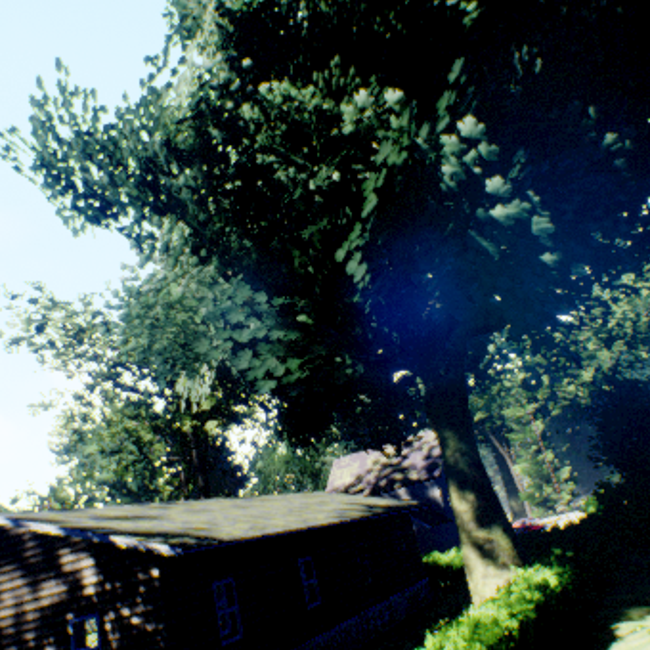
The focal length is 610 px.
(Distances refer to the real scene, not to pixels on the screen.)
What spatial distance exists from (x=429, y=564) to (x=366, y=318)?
2491 centimetres

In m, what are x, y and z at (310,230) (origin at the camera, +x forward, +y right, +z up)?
(19.23, -0.47, 2.99)

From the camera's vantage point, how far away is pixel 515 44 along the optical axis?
17750 millimetres

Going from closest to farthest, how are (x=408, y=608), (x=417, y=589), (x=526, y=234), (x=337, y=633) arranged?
(x=526, y=234) → (x=337, y=633) → (x=408, y=608) → (x=417, y=589)

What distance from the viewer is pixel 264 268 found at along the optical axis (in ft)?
56.4

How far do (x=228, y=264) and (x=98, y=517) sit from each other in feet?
28.2

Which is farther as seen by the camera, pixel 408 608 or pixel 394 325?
pixel 408 608

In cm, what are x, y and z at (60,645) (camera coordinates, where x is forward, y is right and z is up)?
(1605, -694, -837)

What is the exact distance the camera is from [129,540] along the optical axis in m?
15.1

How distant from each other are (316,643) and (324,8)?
759 inches

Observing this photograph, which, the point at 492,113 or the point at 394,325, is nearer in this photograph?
the point at 492,113

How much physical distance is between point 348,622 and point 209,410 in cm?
1844

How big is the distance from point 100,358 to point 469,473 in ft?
98.4

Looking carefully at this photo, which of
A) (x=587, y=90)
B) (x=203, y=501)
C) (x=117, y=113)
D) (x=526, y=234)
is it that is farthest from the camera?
(x=203, y=501)

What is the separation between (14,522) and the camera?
1696 centimetres

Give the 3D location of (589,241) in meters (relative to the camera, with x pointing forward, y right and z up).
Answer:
(16.19, 6.95, 2.19)

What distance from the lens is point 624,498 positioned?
111 feet

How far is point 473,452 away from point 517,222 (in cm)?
1094

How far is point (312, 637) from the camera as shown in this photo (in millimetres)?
20400

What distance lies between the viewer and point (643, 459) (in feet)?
104

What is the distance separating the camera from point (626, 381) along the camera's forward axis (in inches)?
1280

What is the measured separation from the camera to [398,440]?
27865 millimetres

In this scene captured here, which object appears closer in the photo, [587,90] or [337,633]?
[587,90]
